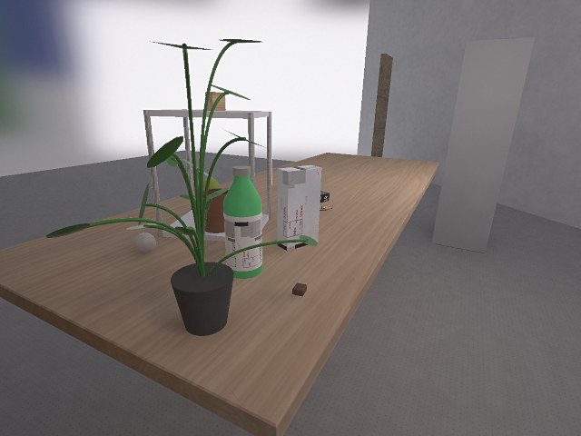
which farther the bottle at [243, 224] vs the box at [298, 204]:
the box
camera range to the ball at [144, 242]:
66 cm
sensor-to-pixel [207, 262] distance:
48 cm
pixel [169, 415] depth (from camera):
101 cm
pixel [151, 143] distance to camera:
69 cm
